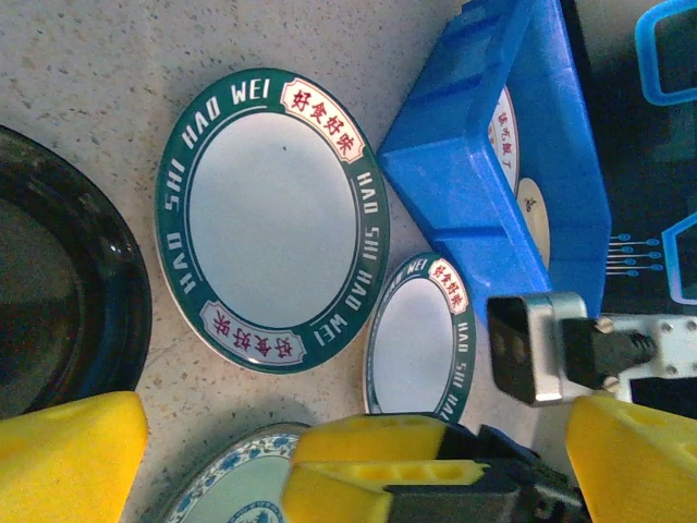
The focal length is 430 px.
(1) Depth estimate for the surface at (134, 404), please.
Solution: 3.6 inches
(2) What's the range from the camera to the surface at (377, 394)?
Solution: 13.0 inches
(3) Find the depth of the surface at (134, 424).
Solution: 3.5 inches
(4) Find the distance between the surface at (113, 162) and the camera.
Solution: 7.7 inches
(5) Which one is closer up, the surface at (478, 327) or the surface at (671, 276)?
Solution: the surface at (478, 327)
